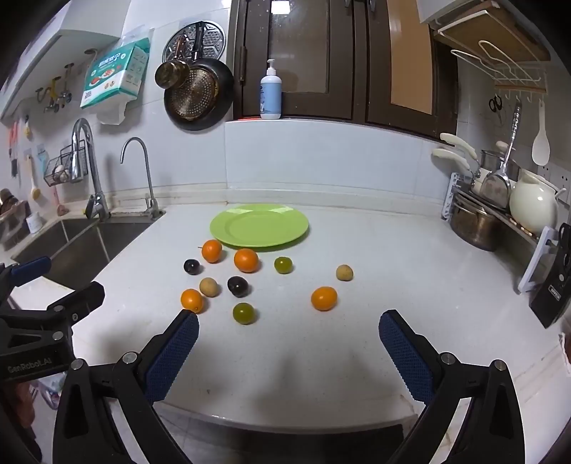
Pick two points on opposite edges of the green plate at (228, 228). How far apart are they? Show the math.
Actual span ≈ 21.6 cm
Opposite edges: (209, 226), (308, 226)
Span in pixels = 308 - 209 = 99 px
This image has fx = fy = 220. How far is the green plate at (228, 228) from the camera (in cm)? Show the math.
Depth = focal length · actual span / span in pixels = 220 · 21.6 / 99 = 48.0 cm
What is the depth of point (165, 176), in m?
0.614
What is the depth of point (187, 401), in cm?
16.3
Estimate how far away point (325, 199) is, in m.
0.619
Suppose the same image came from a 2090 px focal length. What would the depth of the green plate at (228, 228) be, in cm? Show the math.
Depth = focal length · actual span / span in pixels = 2090 · 21.6 / 99 = 456.0 cm
